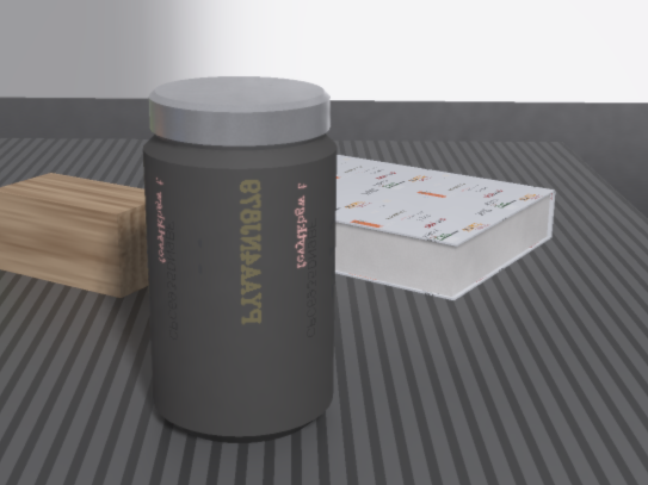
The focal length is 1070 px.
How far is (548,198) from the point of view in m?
0.61

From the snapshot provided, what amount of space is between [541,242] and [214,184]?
30.7 centimetres

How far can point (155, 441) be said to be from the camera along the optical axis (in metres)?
0.38

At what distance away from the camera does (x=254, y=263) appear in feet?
1.17

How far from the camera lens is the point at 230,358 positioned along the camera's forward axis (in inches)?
14.40

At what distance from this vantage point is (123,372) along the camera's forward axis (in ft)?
1.44

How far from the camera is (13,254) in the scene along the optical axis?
54.9 centimetres

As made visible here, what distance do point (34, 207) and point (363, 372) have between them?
198 millimetres

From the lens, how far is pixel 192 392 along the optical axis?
374mm

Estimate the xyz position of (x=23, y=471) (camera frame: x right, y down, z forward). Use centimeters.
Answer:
(-10.2, 7.8, 36.3)

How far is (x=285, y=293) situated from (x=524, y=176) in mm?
429

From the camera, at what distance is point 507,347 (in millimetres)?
467

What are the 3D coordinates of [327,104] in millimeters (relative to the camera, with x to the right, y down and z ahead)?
(1, -47, 366)

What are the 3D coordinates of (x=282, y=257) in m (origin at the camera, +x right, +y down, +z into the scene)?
(-0.014, 0.005, 0.359)

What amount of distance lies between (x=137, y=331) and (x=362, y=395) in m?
0.12

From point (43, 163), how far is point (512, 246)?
14.54 inches

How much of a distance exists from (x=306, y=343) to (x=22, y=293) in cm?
20.6

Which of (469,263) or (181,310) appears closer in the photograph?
(181,310)

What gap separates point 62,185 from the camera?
55.5 centimetres
